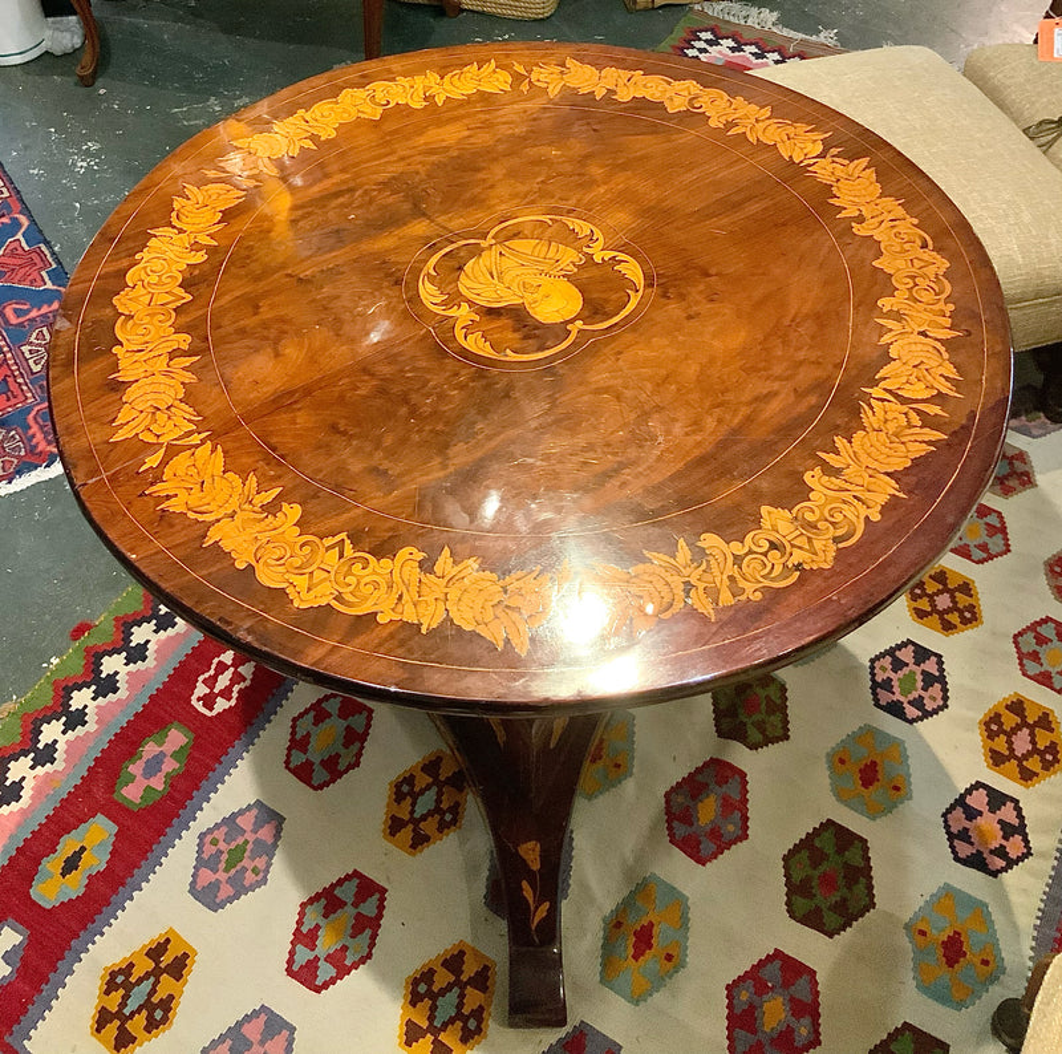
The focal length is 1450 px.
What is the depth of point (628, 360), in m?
1.468
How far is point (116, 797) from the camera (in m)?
1.820
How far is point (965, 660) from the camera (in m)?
1.952
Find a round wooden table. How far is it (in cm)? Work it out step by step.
Location: (529, 396)
Opposite edges: (57, 416), (1006, 382)
Size in pixels = sqrt((1006 - 57)**2 + (416 - 382)**2) = 950 px
True size ~ 95.6 cm
Distance from the camera = focal length * true size / size in pixels = 1450 * 95.6 / 950 = 145.9 cm
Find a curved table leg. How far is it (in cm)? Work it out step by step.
Location: (529, 839)
Opposite edges: (518, 720), (542, 1025)
Size in pixels = sqrt((542 - 518)**2 + (1025 - 720)**2) = 306 px
True size ~ 35.2 cm
Distance from the camera = focal length * true size / size in pixels = 1450 * 35.2 / 306 = 166.8 cm
